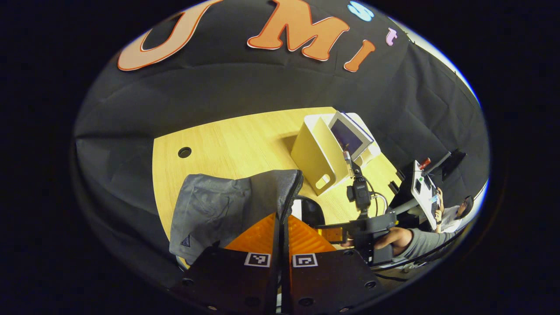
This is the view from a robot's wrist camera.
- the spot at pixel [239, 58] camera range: 33.3 centimetres
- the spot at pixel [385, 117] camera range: 85.6 centimetres
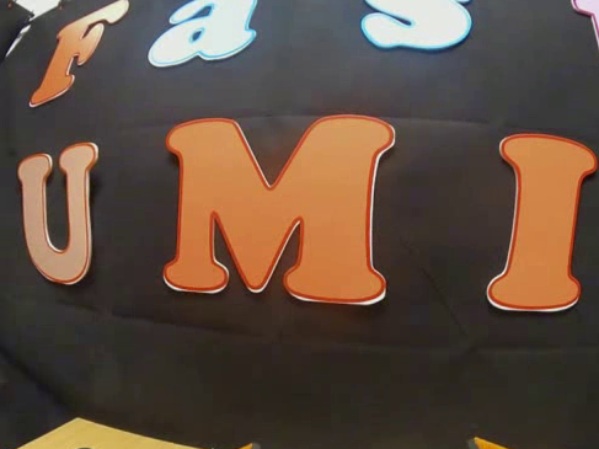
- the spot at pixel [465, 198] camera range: 52.7 centimetres
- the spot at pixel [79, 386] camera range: 74.7 centimetres
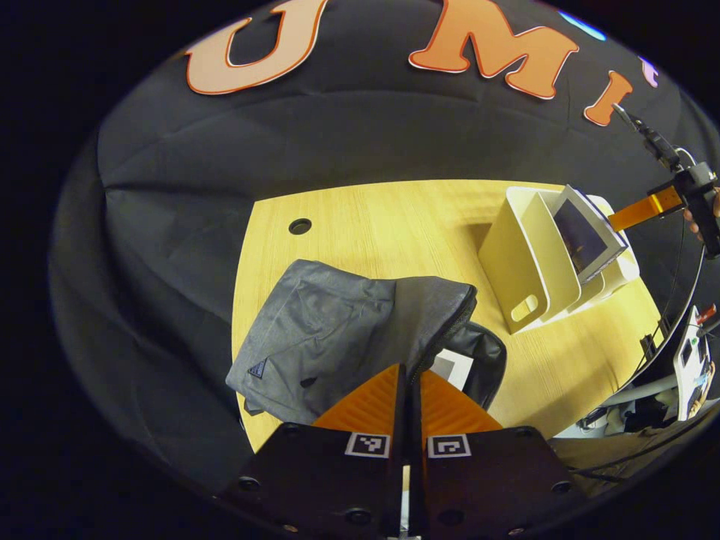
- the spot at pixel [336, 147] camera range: 50.4 centimetres
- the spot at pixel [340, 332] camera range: 39.3 centimetres
